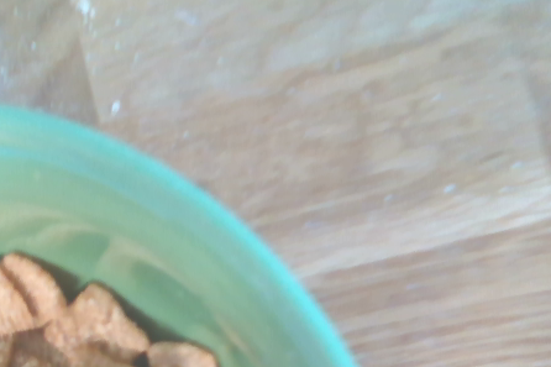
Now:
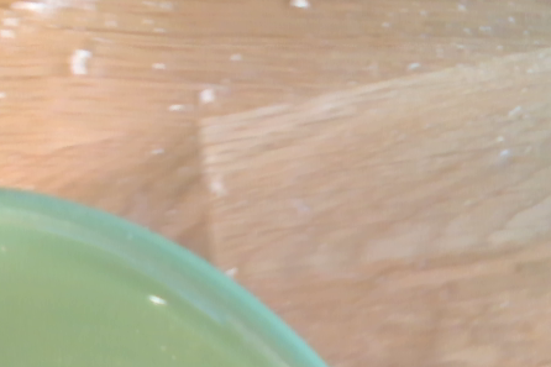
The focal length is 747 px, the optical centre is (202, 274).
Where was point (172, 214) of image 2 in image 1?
[34, 48]
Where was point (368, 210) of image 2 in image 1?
[269, 12]
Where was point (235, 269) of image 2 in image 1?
[119, 104]
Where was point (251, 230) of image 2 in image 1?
[133, 55]
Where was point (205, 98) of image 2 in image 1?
out of view
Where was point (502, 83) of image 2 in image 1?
out of view
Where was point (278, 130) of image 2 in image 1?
out of view
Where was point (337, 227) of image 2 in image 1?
[236, 37]
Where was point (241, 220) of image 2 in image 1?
[120, 44]
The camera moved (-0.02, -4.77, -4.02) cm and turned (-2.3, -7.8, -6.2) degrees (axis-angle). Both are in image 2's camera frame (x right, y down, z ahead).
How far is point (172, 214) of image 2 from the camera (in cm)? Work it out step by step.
Match in image 1: (34, 48)
Lens distortion: small
With the camera's turn undone = (34, 48) rotated by (2.3, 7.8, 6.2) degrees = (163, 8)
Parallax in y = 8 - 214 = -206 px
Pixels from centre = 8 - 274 = -266 px
Depth = (focal length * move down - pixels from centre * move ahead) / parallax = (747 * (-4.77) - (-266) * (-4.02)) / (-206) = (-3563.19 - 1069.32) / (-206) = -4632.51 / (-206) = 22.5 cm
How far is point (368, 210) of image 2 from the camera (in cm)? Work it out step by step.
Match in image 1: (269, 12)
Lens distortion: small
With the camera's turn undone = (269, 12) rotated by (2.3, 7.8, 6.2) degrees = (406, -14)
Parallax in y = -14 - 210 = -224 px
Pixels from centre = -14 - 274 = -288 px
Depth = (focal length * move down - pixels from centre * move ahead) / parallax = (747 * (-4.77) - (-288) * (-4.02)) / (-224) = (-3563.19 - 1157.76) / (-224) = -4720.95 / (-224) = 21.1 cm
